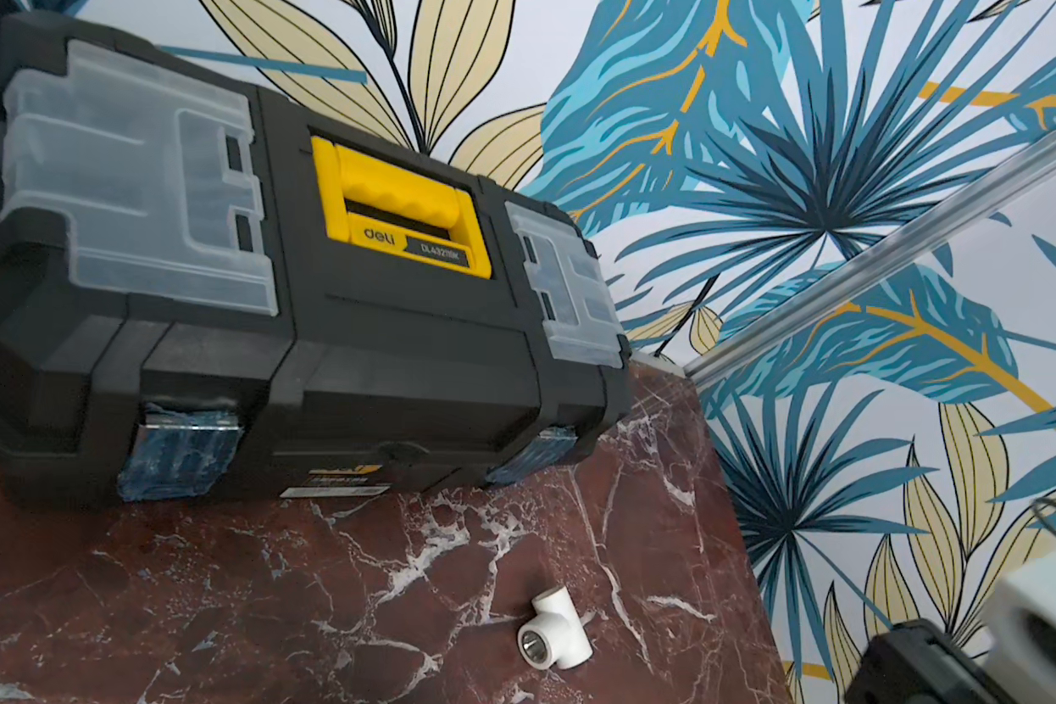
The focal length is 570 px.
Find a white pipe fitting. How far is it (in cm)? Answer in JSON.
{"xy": [551, 639], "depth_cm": 48.7}
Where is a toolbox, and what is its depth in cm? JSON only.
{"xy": [269, 310], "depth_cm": 27.0}
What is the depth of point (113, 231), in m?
0.237
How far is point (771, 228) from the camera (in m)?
0.709
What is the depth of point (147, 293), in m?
0.237
